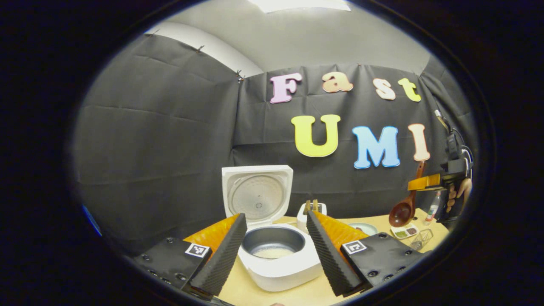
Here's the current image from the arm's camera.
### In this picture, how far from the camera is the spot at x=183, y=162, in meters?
0.755 m

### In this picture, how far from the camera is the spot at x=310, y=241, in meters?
0.342 m

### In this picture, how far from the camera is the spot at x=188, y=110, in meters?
0.783 m

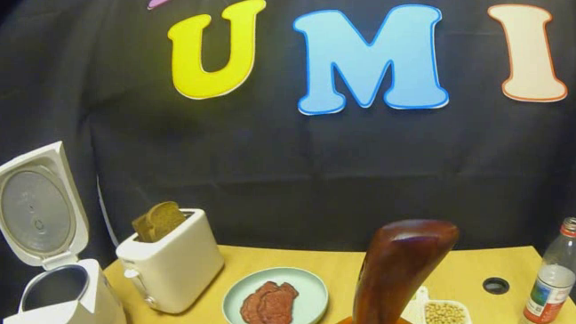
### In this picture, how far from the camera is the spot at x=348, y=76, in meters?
0.646 m

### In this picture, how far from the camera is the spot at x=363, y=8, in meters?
0.607 m

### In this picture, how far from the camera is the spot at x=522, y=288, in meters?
0.348 m

